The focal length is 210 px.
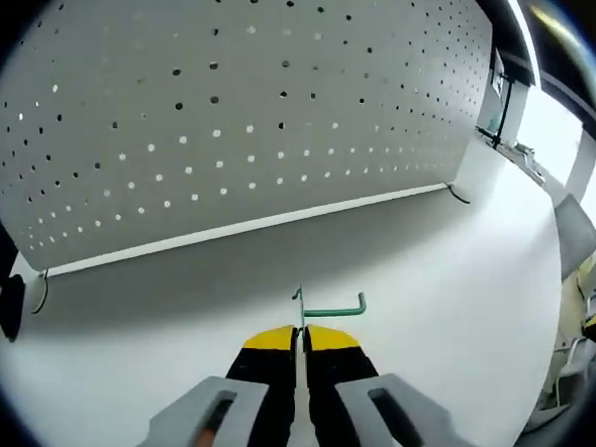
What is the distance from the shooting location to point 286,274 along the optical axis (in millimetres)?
177

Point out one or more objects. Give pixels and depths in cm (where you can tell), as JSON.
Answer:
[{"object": "grey perforated mounting plate", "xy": [234, 108], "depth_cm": 13.3}, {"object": "cable", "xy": [457, 195]}, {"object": "small green hook", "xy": [333, 312], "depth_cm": 15.2}, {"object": "white table", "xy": [457, 280], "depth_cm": 18.0}]

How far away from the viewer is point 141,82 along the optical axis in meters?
0.089

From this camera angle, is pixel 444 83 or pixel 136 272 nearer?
pixel 136 272

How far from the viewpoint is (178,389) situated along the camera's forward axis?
93mm

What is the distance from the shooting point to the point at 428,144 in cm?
24.2

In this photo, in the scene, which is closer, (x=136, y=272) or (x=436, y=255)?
(x=136, y=272)

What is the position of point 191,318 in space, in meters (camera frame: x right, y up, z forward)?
(-0.081, -0.072, 0.137)

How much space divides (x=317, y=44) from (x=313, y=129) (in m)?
0.075

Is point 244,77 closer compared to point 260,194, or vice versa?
point 244,77

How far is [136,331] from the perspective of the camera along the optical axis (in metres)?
0.117

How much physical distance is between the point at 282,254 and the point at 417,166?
8.90 inches

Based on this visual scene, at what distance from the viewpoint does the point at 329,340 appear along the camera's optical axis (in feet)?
0.270

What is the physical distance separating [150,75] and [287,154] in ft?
0.428

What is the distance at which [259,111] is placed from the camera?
0.142 metres

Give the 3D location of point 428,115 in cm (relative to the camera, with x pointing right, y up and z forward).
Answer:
(16.4, 13.6, 20.7)

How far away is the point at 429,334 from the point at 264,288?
0.147m

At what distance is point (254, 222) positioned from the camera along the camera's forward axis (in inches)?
8.45
